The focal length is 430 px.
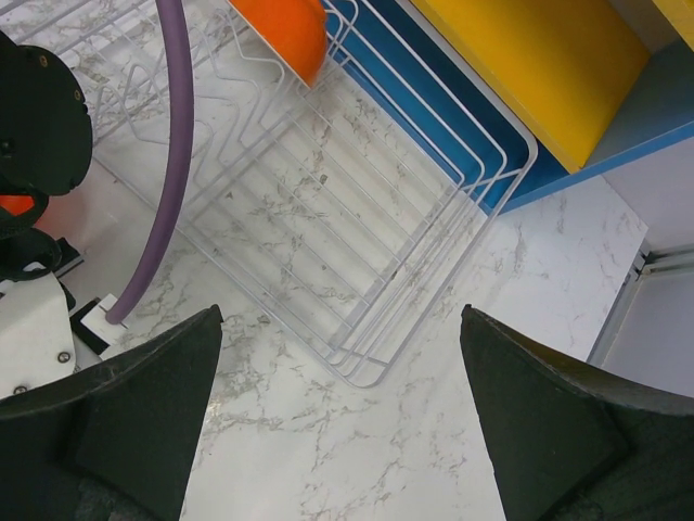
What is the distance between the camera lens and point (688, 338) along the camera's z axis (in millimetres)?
535

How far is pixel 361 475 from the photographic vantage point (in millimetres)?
419

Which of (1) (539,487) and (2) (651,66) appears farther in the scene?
(2) (651,66)

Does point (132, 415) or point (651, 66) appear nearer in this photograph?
point (132, 415)

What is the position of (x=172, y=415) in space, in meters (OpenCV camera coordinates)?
(-0.044, 0.040, 0.109)

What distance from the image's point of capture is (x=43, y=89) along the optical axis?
15.8cm

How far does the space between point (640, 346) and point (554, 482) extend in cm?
61.9

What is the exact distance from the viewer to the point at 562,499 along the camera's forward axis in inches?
3.21

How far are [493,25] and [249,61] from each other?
249mm

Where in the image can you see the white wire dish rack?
(479, 223)

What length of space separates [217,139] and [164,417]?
37.2 cm

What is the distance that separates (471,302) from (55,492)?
474 mm

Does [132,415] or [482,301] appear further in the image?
[482,301]

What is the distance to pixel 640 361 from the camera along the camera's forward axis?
1.845ft

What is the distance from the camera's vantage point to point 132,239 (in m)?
0.384

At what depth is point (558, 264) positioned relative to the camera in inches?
21.89

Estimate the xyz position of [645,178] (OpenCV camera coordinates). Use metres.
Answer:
(0.418, -0.115, 0.584)

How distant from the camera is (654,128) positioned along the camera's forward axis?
1.137 ft
